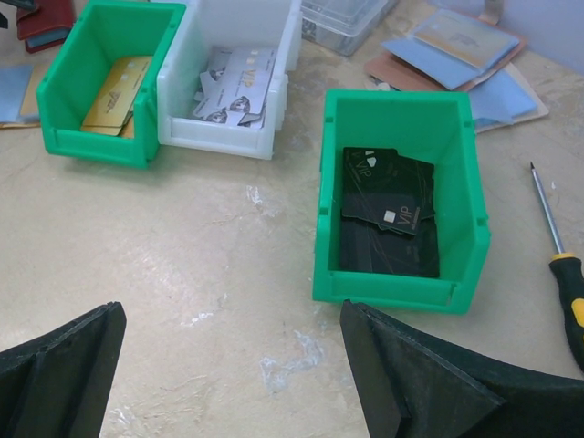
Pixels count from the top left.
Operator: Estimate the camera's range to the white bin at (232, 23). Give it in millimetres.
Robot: 456
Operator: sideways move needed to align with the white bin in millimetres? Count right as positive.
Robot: -4
